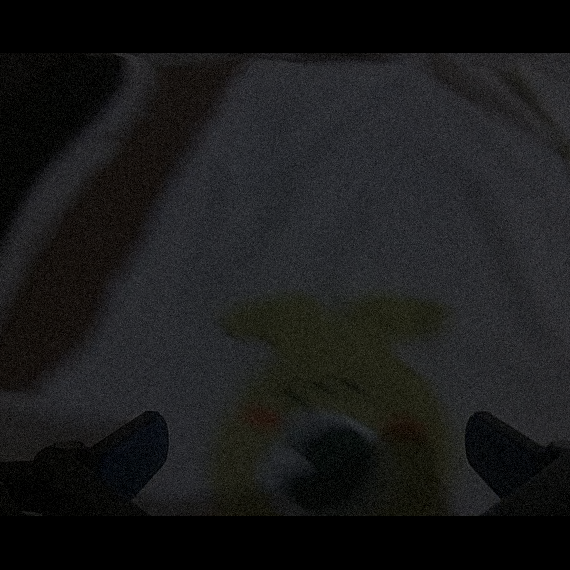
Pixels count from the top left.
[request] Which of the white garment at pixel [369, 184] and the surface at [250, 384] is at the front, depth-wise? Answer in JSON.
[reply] {"value": "surface at [250, 384]"}
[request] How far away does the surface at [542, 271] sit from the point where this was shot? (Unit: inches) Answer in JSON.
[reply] {"value_in": 8.9}
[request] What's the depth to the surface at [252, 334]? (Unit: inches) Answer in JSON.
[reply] {"value_in": 8.7}
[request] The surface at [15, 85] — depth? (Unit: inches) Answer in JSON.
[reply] {"value_in": 8.9}
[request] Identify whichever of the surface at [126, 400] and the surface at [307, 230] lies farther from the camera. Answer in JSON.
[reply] {"value": "surface at [307, 230]"}
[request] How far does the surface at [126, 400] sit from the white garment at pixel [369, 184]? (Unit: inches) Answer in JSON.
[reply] {"value_in": 7.5}
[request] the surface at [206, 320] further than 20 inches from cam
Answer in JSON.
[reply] {"value": false}
